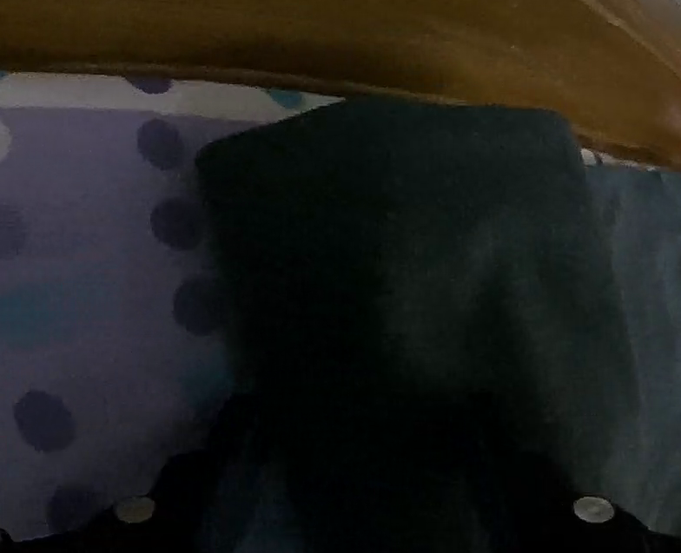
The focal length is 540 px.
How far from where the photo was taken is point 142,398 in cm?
10.0

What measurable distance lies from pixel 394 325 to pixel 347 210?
2.6cm

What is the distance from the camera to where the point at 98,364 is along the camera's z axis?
0.097 meters

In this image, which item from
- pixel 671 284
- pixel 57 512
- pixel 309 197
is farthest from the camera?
pixel 671 284

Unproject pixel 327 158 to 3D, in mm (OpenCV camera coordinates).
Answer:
(-3, -26, 115)

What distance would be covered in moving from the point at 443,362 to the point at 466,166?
0.046 meters

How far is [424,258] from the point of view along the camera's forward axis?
0.112 meters

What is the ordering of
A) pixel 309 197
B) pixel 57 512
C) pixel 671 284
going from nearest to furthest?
1. pixel 57 512
2. pixel 309 197
3. pixel 671 284

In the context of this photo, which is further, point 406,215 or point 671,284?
point 671,284

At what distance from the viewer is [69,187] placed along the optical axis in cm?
10.2

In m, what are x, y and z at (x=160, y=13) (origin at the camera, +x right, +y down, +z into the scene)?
(-0.044, -0.063, 0.112)

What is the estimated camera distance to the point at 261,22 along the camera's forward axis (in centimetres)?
12.9

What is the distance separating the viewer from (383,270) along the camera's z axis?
0.361 ft

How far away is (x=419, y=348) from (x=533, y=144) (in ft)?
0.219

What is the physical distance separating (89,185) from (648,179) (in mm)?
316

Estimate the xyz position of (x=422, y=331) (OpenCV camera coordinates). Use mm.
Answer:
(17, 12, 111)

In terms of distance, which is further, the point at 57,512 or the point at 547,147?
the point at 547,147

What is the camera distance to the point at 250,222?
0.389 feet

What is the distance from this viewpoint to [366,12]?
13.8cm

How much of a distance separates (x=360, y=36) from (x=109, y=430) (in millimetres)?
126

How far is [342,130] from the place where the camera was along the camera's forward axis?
4.51 inches

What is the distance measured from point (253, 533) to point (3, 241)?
8.1 cm

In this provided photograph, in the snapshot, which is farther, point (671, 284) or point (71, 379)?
point (671, 284)
